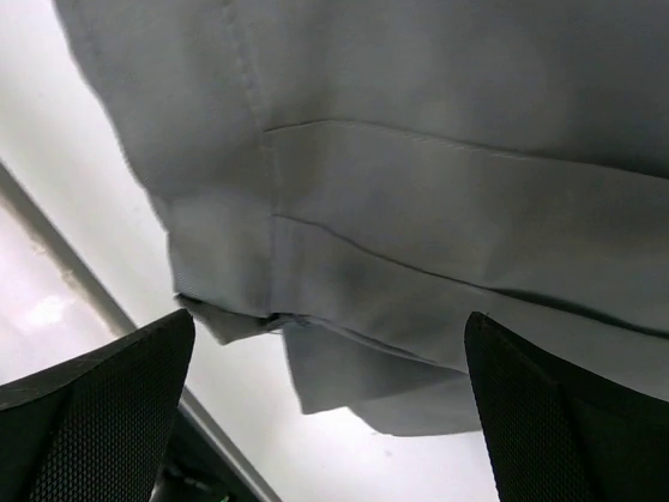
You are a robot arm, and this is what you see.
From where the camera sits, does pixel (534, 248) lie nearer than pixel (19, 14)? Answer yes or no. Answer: Yes.
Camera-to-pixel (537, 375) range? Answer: 9.0cm.
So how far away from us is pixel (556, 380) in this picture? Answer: 8.7cm.
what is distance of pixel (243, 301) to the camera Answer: 20.5cm.
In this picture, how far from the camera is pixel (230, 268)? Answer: 19.9cm.
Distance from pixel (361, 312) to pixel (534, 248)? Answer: 7.1cm.
